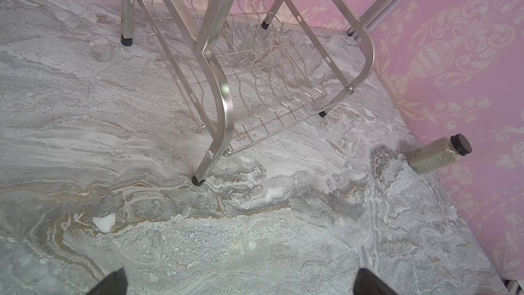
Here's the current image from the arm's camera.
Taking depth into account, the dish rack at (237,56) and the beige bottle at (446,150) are 47.5 cm apart.
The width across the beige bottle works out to 5.4 cm.
